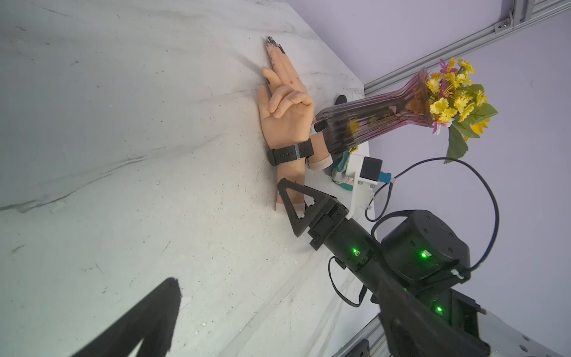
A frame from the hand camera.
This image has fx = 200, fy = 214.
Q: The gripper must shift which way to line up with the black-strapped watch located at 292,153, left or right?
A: The black-strapped watch located at 292,153? right.
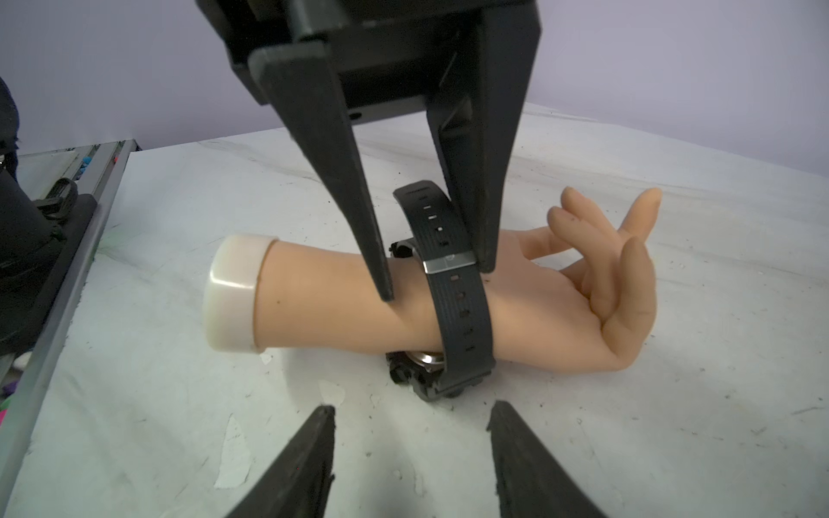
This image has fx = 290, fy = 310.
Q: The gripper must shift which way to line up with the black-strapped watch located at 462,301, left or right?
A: The black-strapped watch located at 462,301? right.
